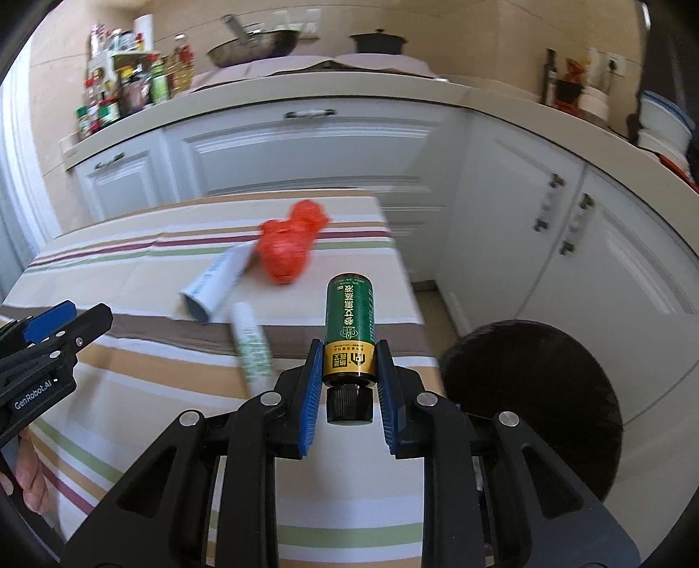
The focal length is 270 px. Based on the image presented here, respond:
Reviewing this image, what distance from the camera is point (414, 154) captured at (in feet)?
2.153

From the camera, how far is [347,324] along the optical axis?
0.385 feet

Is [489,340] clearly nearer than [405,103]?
Yes

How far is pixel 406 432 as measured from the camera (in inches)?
2.69

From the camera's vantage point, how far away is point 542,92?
1.740 feet

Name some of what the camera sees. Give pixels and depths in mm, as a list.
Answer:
- crumpled orange bag (291, 251): 206 mm
- black round bin (532, 406): 298 mm
- small green bottle (350, 325): 117 mm
- white-green tube (251, 345): 165 mm
- white rolled tube (216, 283): 194 mm
- table (131, 393): 139 mm

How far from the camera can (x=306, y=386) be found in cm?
8.6

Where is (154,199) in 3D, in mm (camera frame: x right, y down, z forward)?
(-568, -242, 603)

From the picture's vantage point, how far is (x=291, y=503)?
104mm

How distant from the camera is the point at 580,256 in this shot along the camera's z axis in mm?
334

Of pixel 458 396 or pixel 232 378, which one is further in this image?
pixel 458 396

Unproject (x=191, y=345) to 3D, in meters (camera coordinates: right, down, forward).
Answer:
(-0.122, 0.049, 0.177)

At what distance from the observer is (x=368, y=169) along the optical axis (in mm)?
677

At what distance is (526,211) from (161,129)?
2.901 ft

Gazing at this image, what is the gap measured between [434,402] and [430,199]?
77.3 cm

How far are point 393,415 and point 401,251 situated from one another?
841 mm

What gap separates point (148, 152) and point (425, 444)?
81.8 centimetres

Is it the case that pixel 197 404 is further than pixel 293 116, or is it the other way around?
pixel 293 116
